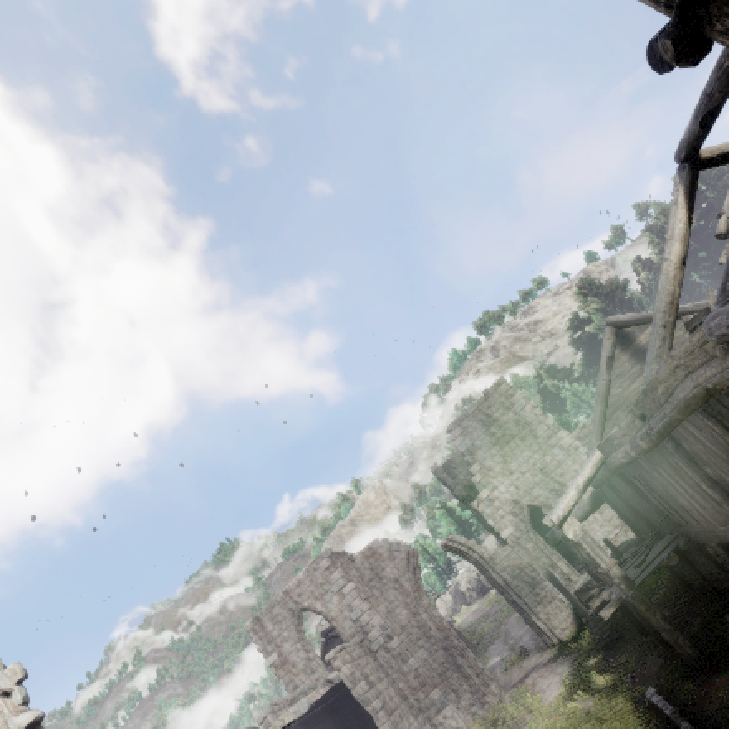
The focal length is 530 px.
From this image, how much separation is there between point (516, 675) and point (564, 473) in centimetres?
989

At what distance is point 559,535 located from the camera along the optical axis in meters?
17.2

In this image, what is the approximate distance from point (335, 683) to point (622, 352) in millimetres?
17044

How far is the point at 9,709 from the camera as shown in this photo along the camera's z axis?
8899mm

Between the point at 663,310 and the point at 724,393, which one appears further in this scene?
the point at 663,310

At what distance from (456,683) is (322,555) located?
28.8 ft

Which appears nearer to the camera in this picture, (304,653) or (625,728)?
(625,728)

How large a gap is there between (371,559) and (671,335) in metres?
19.9

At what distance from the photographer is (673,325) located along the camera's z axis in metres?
11.1

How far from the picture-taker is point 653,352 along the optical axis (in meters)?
11.0

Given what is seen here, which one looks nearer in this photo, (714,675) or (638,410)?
(638,410)

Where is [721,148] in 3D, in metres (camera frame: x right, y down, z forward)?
(7.56, -4.49, 11.95)

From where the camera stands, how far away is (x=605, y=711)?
14.4m

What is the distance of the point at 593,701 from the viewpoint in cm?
1500

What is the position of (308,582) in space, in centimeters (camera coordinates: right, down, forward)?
(-292, 1148, 2659)

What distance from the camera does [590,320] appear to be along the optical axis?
62250mm

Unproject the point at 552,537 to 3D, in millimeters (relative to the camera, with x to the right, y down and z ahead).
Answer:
(7378, 6926, 20505)

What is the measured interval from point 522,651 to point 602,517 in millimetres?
7750

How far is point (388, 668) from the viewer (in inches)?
948

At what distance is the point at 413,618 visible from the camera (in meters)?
25.0

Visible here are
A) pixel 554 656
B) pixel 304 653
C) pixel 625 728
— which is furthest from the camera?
pixel 304 653

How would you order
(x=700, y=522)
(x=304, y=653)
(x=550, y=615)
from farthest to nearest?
(x=304, y=653), (x=550, y=615), (x=700, y=522)

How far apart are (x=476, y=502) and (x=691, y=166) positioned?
18434 millimetres
